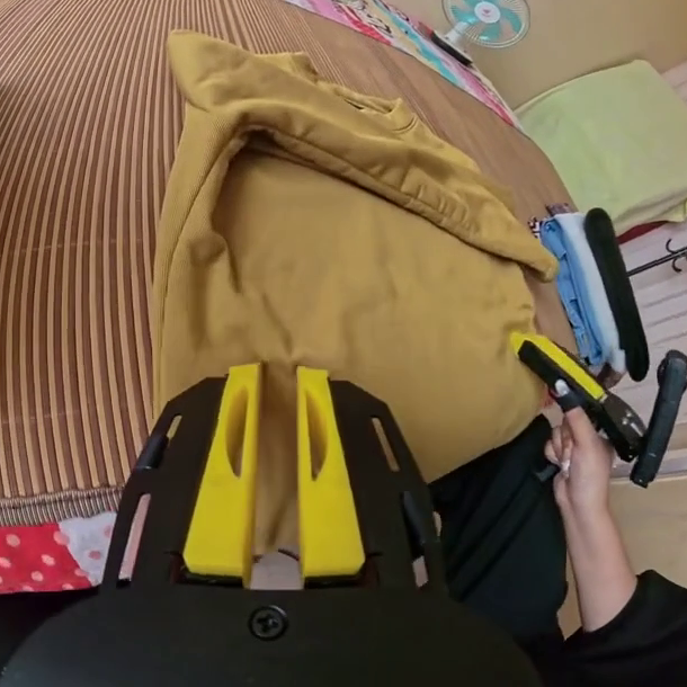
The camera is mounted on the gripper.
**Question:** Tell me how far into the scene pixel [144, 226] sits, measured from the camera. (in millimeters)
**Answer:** 185 millimeters

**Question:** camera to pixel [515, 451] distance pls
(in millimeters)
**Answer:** 463 millimeters

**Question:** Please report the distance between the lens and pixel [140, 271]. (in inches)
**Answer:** 6.9 inches

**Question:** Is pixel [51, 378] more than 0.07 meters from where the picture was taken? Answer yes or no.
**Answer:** Yes

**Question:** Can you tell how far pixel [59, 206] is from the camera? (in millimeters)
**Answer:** 152 millimeters

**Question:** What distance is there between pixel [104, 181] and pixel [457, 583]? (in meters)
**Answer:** 0.629 meters

